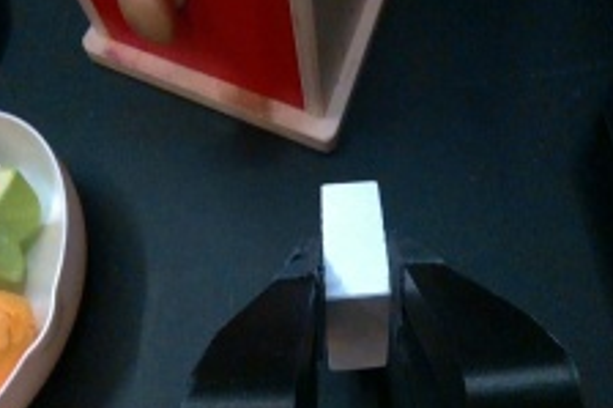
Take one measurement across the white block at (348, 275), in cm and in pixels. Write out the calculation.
Physical size ≈ 1.7 cm
Edge pixels: (326, 276), (386, 274)
Size in pixels = √((386 - 326)² + (276 - 274)²) = 60 px
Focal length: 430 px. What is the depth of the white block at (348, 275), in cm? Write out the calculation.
Depth = focal length · physical size / size in pixels = 430 · 1.7 / 60 = 12.2 cm
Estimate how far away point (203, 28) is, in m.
0.19
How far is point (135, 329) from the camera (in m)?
0.18
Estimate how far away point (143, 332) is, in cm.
18.4
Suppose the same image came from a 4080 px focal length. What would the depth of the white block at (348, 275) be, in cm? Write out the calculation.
Depth = focal length · physical size / size in pixels = 4080 · 1.7 / 60 = 115.6 cm
